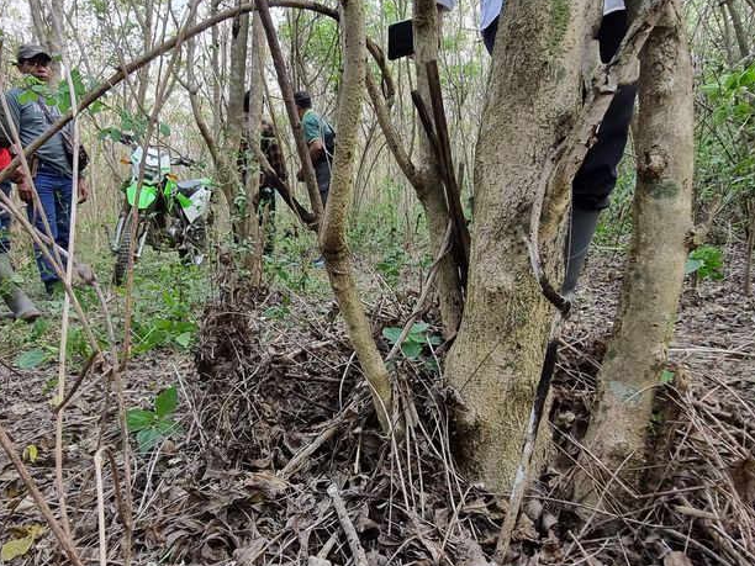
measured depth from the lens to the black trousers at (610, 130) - 7.2ft
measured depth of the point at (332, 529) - 5.8ft
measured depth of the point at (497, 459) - 5.8ft
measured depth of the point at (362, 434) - 6.3ft
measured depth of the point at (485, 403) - 5.7ft
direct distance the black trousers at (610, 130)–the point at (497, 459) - 3.7ft
